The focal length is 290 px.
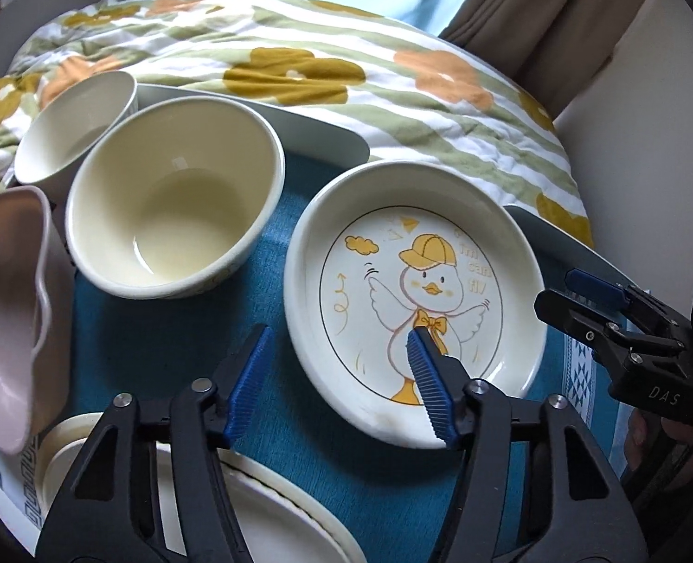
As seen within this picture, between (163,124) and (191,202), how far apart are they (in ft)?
0.174

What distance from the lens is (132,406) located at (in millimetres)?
63

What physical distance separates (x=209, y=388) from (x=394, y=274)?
0.127 m

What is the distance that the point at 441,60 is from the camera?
59.9 cm

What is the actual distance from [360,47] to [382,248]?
2.242ft

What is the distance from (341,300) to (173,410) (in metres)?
0.110

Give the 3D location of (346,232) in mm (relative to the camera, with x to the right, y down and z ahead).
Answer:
(0, -30, 175)

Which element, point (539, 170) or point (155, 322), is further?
point (539, 170)

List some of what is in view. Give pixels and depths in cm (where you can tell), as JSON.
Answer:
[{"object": "cream duck plate", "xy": [411, 299], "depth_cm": 17.3}, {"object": "large cream bowl", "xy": [175, 207], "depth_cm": 15.1}, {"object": "blue cloth", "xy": [165, 336], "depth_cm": 13.6}, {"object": "smaller white bowl", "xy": [77, 123]}, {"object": "pink wavy bowl", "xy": [3, 299]}]

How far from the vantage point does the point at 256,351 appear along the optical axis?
100mm

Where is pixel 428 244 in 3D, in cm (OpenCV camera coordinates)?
(5.6, -2.5, 18.8)

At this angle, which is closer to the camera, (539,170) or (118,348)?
(118,348)

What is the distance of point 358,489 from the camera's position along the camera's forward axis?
0.440 ft

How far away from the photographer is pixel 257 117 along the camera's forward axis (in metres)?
0.125

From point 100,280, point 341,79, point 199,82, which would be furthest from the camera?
point 341,79

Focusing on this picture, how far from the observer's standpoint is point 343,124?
1.386 ft

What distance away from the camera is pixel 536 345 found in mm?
157

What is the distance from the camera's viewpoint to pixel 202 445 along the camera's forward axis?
56 mm
